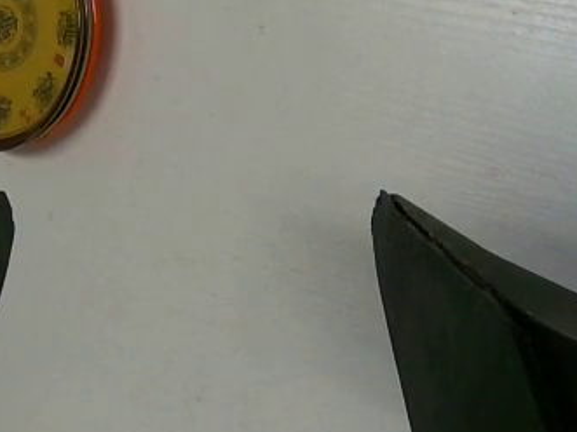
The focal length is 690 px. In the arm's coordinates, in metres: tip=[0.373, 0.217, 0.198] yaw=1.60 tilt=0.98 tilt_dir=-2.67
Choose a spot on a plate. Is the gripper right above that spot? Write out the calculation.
Plate: at (0, 0)
Spot straight below the gripper: (429, 159)
Error right in the picture ≈ -0.257 m
Error up in the picture ≈ 0.087 m
Picture right, in the arm's axes = (cos(yaw), sin(yaw)) = (cos(1.60), sin(1.60)) = (-0.029, 1.000)
Picture up, in the arm's axes = (-sin(yaw), cos(yaw)) = (-1.000, -0.029)
Move = error right × picture right + error up × picture up = -0.257 × (-0.029, 1.000) + 0.087 × (-1.000, -0.029) = (-0.080, -0.260) m
Goal = tip + move = (0.373, 0.217) + (-0.080, -0.260) = (0.293, -0.043) m
Distance to move = √((-0.080)² + (-0.260)²) = 0.272 m
Lined up (within 0.02 m)? 0.272 ≥ 0.02, so no
